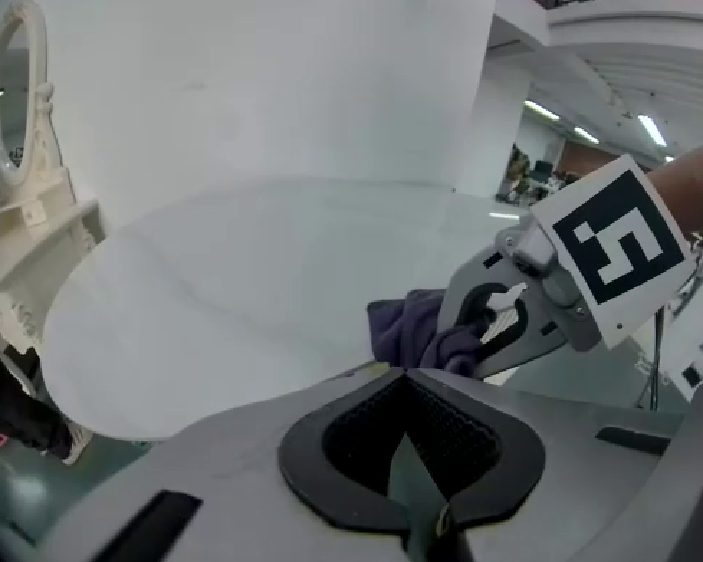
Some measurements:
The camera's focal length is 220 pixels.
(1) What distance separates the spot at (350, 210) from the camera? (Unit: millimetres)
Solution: I'd estimate 441 millimetres.
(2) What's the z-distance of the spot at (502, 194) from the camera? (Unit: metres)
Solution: Roughly 3.423 metres.
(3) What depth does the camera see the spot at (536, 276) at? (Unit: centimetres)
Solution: The depth is 11.8 centimetres.
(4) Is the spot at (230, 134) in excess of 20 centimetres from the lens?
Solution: Yes.
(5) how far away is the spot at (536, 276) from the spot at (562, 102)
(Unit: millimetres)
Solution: Estimated: 5958 millimetres.
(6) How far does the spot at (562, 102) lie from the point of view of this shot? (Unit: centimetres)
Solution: About 229.2 centimetres.
